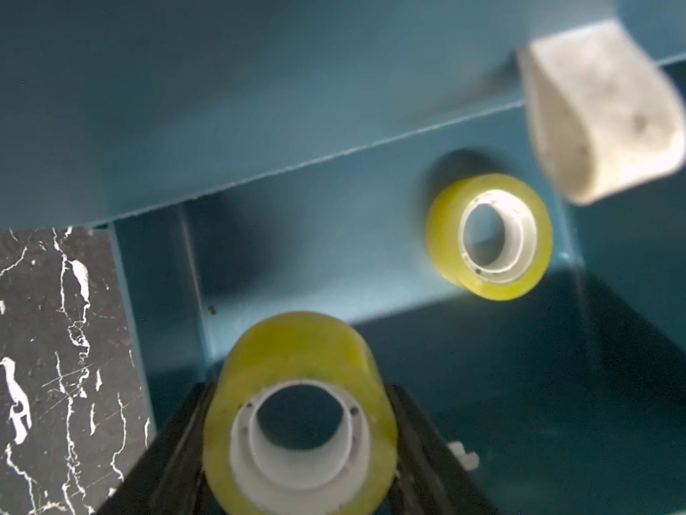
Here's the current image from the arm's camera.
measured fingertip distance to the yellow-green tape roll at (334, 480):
20 millimetres
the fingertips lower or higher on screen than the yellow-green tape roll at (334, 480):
higher
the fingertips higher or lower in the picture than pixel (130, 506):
higher
